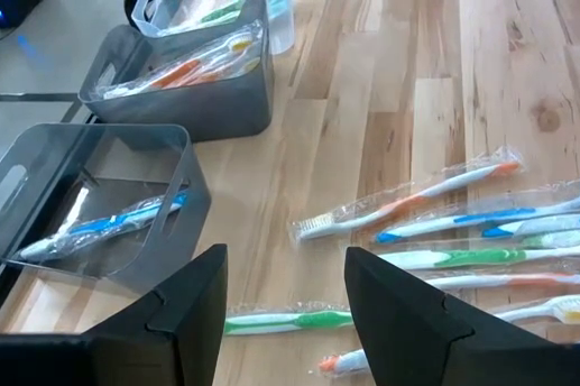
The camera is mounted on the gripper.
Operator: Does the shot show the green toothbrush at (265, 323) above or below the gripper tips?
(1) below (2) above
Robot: 1
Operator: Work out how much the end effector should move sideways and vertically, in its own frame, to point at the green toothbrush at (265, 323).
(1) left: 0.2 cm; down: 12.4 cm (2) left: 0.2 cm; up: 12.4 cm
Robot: 1
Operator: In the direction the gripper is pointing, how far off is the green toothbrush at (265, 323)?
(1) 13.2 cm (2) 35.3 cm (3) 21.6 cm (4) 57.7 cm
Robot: 1
